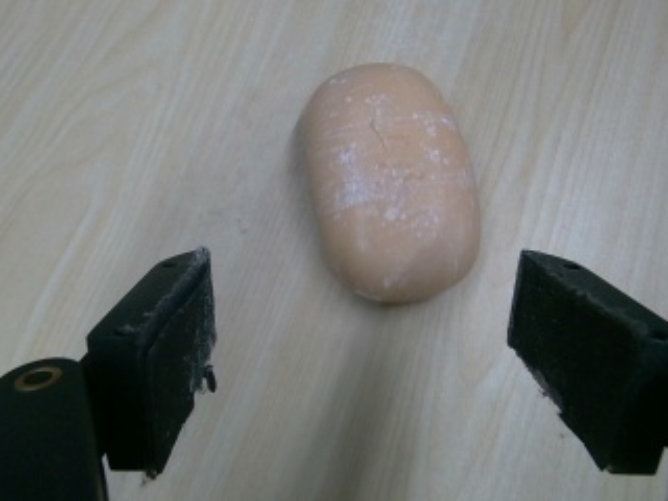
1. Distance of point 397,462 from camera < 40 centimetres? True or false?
True.
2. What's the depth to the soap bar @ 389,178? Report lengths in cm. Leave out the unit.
15.1
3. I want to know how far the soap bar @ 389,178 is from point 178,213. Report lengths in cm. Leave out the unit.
8.5
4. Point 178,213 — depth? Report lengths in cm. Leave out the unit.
17.9
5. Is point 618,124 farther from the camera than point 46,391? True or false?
True.
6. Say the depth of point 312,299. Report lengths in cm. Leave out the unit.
16.8
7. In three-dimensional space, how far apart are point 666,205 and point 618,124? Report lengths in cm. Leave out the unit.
3.8
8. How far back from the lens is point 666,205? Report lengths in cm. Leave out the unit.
17.5
